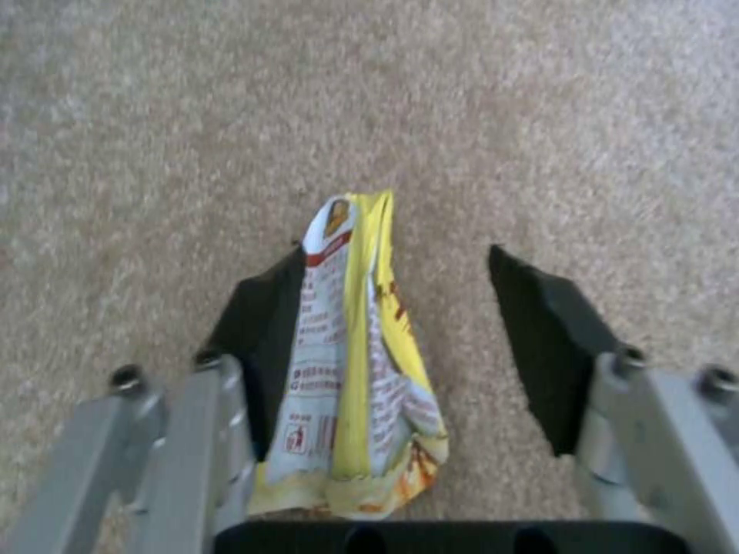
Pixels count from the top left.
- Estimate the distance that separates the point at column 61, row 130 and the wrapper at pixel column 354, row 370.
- 18.1 cm
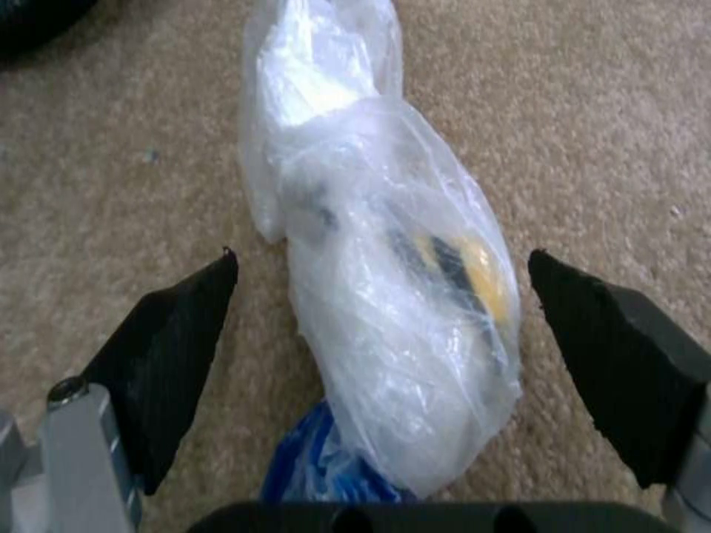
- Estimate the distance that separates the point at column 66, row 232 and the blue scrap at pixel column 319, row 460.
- 14.1 cm
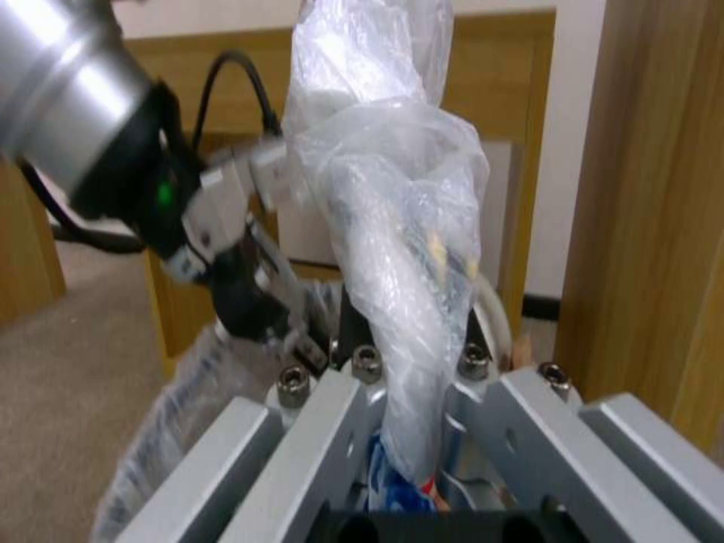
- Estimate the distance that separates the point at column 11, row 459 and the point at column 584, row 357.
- 93.8 cm
